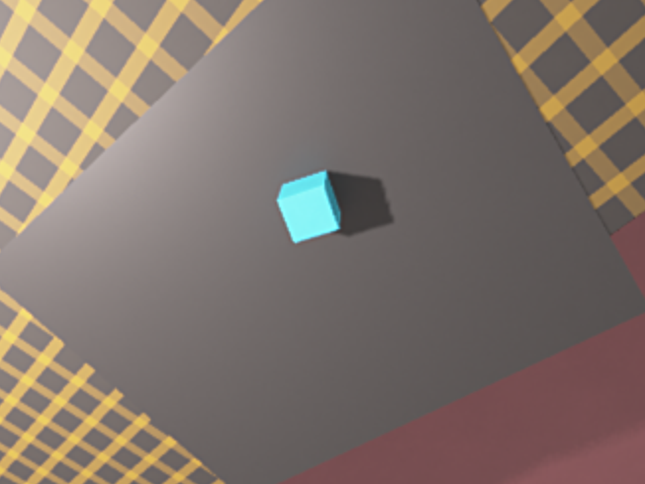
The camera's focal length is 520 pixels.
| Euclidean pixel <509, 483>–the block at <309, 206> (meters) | 1.451 |
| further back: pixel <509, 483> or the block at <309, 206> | pixel <509, 483> |
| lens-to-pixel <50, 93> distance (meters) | 0.350 |
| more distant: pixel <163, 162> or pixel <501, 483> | pixel <501, 483> |
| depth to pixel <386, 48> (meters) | 0.332 |
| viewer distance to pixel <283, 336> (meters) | 0.423 |
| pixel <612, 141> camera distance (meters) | 0.352 |
